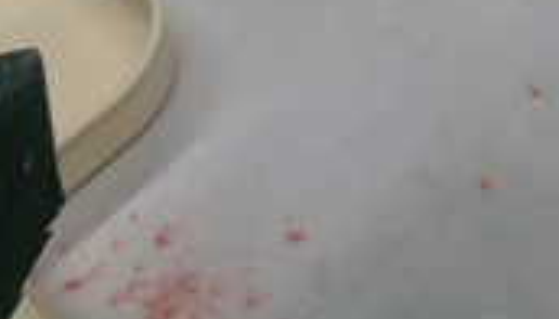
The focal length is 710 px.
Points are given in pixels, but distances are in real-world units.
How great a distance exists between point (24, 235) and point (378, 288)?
86 mm

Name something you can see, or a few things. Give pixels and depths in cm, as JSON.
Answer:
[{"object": "dustpan", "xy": [86, 24], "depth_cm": 22.0}]

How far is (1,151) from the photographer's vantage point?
8.8 centimetres

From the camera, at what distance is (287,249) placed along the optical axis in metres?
0.17

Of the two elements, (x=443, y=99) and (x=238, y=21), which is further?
(x=238, y=21)

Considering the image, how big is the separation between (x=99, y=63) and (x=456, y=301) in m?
0.12

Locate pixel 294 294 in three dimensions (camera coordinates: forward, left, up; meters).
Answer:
(0.160, -0.003, -0.030)

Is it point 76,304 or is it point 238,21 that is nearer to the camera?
point 76,304

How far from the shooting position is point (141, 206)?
0.18 metres

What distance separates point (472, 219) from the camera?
160 mm

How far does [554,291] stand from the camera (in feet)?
0.48

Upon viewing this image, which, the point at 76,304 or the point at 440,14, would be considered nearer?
the point at 76,304

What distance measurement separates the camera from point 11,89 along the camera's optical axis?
0.09m

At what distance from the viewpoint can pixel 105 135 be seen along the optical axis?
0.18 meters

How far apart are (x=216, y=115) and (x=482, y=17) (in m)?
0.08

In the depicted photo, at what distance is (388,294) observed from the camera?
155mm

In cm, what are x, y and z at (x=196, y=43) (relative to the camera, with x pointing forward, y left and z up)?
(20.9, 2.4, 3.4)

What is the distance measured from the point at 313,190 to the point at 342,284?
2.6 centimetres
